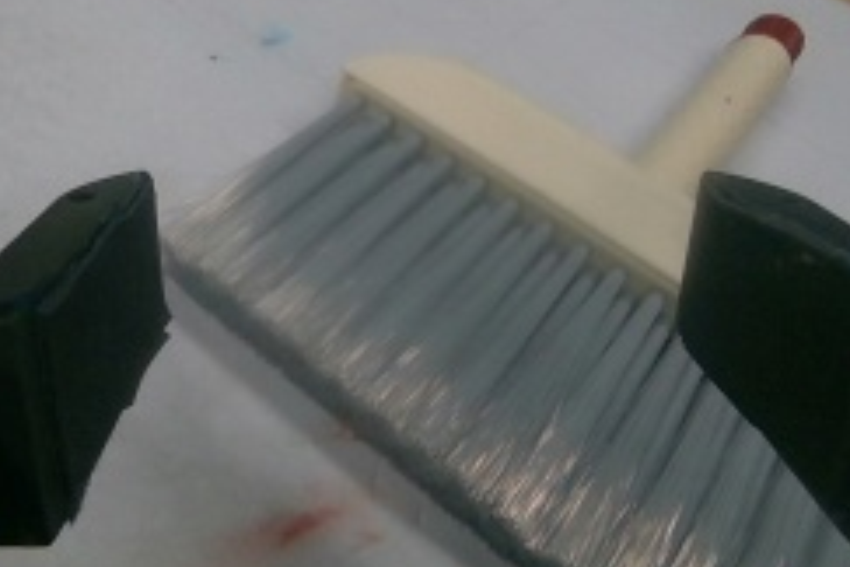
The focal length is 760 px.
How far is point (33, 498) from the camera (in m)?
0.068
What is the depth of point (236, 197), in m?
0.178
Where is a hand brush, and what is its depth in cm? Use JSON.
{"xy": [438, 253], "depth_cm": 17.5}
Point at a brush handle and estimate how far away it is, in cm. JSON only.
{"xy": [715, 117], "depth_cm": 23.5}
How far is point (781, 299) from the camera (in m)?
0.082
